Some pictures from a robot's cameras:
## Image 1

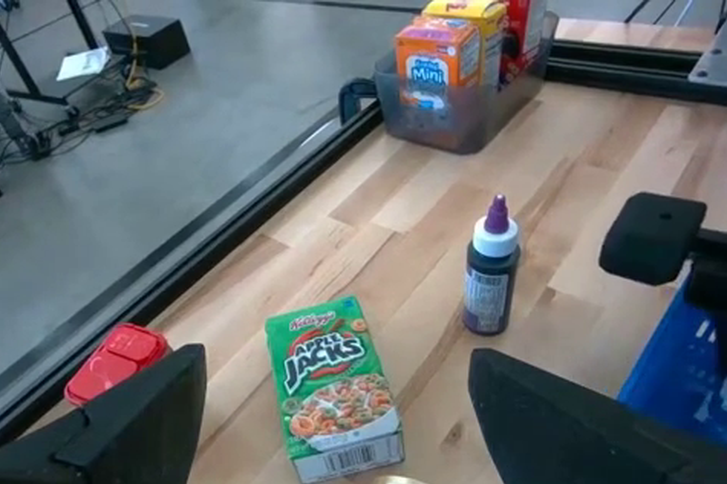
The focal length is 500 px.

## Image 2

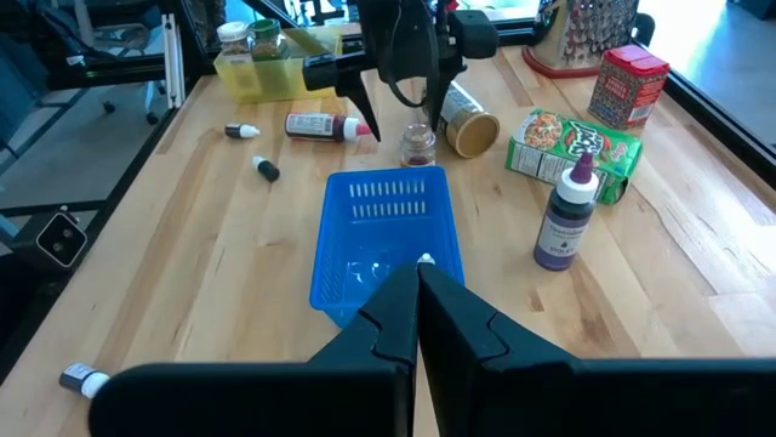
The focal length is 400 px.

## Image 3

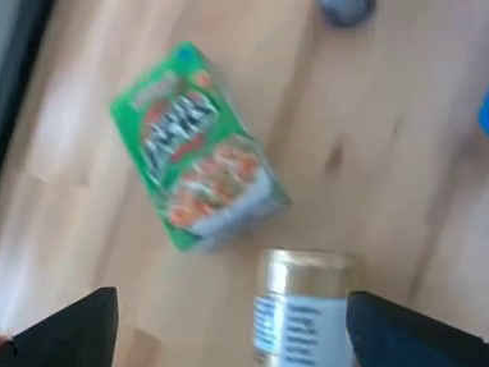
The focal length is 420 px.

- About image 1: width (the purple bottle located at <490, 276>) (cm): 3
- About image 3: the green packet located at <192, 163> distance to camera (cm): 26
